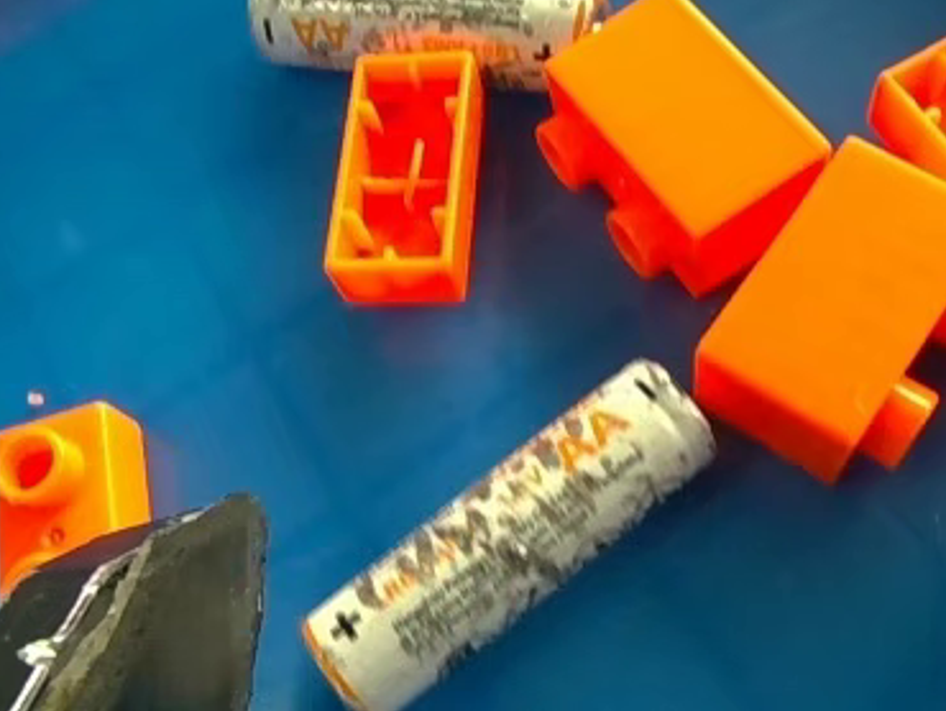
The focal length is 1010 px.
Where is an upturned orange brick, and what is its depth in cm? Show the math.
Location: (402, 167)
Edges: (393, 301), (419, 49)
Size in the image = √((419 - 393)² + (301 - 49)²) = 253 px
True size ≈ 3.3 cm
Distance = focal length × true size / size in the image = 1010 × 3.3 / 253 = 13.2 cm
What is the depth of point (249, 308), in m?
0.13
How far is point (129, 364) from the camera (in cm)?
13.4
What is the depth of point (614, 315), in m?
0.12
